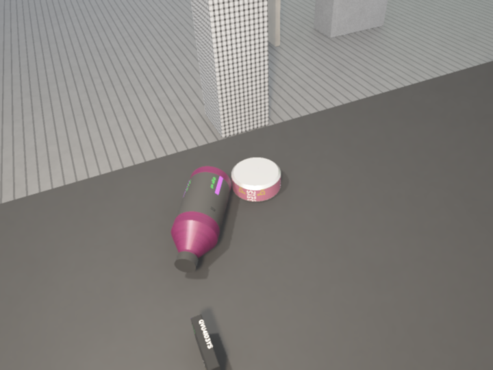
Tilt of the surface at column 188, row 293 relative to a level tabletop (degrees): 0°
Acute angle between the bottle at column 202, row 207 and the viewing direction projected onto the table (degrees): 10°
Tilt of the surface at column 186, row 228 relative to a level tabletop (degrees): 34°
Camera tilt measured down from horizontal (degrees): 41°
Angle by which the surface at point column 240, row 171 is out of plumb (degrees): 90°
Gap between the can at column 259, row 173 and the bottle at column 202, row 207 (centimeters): 0.9 centimeters
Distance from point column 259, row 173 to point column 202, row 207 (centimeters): 14.6 centimeters
